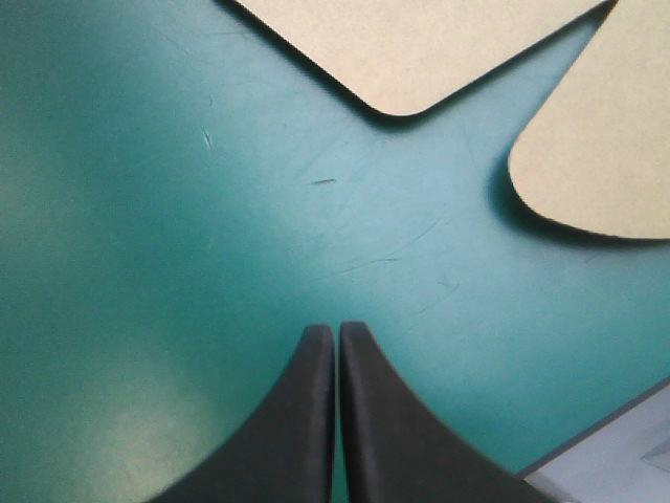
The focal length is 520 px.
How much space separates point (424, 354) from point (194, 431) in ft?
0.30

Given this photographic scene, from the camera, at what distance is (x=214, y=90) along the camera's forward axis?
0.22m

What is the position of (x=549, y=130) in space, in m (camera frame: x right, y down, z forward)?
(0.089, -0.039, 0.212)

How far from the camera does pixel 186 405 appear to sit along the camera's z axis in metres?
0.20

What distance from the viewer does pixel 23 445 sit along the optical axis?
0.655 feet

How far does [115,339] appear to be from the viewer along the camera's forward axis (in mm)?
206

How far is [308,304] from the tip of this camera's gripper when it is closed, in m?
0.09

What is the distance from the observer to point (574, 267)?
8.05 inches

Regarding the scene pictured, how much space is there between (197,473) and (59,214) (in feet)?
0.60

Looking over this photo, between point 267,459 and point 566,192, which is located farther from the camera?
point 566,192

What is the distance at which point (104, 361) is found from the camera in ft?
0.67

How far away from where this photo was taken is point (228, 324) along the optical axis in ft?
0.67

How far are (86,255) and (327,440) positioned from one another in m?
0.17

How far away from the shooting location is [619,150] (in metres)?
0.21

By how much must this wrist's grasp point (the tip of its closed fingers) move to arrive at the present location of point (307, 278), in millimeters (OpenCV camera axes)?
(-11, -10, 87)

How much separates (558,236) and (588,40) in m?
0.09

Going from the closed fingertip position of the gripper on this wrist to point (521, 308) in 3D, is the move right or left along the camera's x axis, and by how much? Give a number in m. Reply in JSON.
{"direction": "right", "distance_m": 0.073}

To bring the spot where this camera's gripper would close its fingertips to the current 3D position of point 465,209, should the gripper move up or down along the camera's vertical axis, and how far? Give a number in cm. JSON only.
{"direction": "up", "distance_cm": 3.8}

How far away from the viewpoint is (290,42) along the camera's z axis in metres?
0.22

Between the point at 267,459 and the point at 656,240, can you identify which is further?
the point at 656,240

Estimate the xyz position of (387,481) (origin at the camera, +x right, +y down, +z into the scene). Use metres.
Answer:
(0.007, 0.030, 0.061)

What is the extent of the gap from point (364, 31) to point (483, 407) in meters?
0.16

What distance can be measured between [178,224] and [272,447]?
0.512 ft

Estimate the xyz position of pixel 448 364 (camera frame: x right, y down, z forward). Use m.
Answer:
(0.045, 0.053, 0.200)
